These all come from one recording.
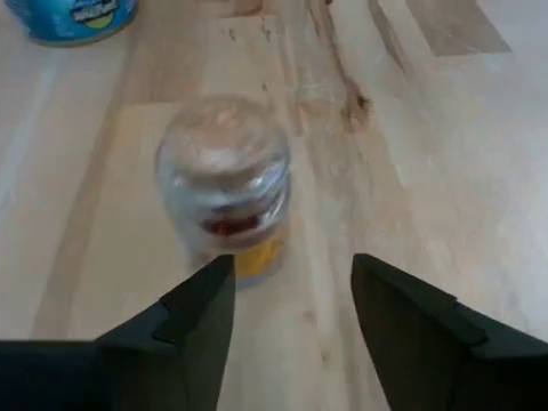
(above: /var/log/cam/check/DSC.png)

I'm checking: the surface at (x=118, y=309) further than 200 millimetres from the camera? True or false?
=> false
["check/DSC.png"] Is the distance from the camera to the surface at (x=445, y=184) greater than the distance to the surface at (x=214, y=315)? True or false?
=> true
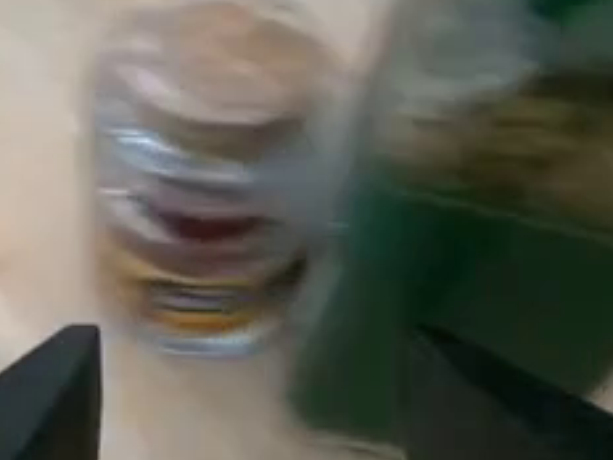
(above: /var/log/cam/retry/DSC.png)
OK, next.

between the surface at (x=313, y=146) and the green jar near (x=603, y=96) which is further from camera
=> the surface at (x=313, y=146)
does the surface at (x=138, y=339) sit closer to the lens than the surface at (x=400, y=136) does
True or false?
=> false
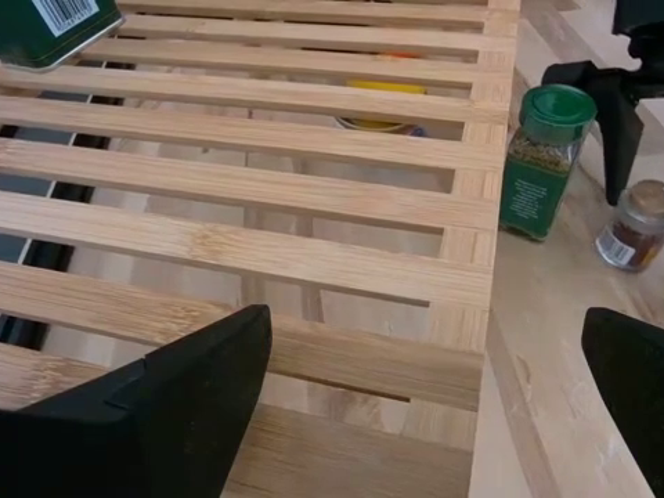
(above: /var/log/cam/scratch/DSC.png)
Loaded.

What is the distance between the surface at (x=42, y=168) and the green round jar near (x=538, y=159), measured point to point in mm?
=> 261 millimetres
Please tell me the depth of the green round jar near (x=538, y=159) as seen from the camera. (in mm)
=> 276 millimetres
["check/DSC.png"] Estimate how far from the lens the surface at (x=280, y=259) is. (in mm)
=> 140 millimetres
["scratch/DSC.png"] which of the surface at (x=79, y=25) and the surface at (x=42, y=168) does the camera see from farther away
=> the surface at (x=79, y=25)
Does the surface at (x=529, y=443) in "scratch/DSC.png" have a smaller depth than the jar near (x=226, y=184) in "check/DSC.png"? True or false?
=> false
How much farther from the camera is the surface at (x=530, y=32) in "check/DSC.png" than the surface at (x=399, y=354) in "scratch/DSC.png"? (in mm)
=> 122 millimetres
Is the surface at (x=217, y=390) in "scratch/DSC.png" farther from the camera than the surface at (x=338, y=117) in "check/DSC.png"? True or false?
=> false
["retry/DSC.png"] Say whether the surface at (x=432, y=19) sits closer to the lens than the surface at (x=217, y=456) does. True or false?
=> true
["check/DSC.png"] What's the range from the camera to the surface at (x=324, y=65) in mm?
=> 212 millimetres
